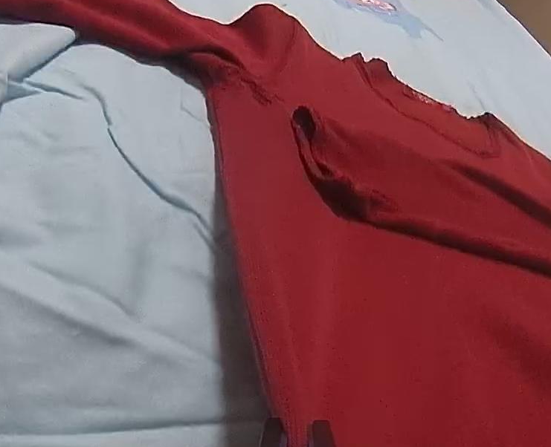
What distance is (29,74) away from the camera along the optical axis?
29.9 cm

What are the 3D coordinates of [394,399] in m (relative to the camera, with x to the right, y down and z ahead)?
(0.046, 0.068, 0.203)

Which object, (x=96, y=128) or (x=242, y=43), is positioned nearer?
(x=96, y=128)

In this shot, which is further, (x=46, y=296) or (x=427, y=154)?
(x=427, y=154)

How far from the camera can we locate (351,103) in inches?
17.21

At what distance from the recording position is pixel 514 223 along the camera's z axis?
387 millimetres

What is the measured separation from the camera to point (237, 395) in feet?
0.667

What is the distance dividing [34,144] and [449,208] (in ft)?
0.833

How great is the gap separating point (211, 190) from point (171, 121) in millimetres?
64

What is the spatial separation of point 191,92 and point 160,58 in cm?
4.5

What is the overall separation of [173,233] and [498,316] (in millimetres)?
178

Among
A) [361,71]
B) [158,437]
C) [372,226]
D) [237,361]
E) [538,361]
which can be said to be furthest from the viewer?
[361,71]

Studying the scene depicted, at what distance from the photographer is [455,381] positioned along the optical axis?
0.768 ft

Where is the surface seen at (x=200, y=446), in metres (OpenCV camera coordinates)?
(-0.027, 0.078, 0.184)

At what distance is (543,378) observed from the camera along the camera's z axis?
0.847 feet

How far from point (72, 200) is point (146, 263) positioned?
46mm

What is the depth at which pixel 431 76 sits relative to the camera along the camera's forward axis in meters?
0.668

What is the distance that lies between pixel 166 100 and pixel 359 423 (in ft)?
0.775

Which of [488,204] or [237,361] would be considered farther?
[488,204]

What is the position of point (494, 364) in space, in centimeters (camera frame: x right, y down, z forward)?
(10.9, 6.9, 25.5)

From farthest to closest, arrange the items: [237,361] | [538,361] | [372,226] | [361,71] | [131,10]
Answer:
1. [361,71]
2. [131,10]
3. [372,226]
4. [538,361]
5. [237,361]

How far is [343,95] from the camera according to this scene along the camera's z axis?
44.5 centimetres

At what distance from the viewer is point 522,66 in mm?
986
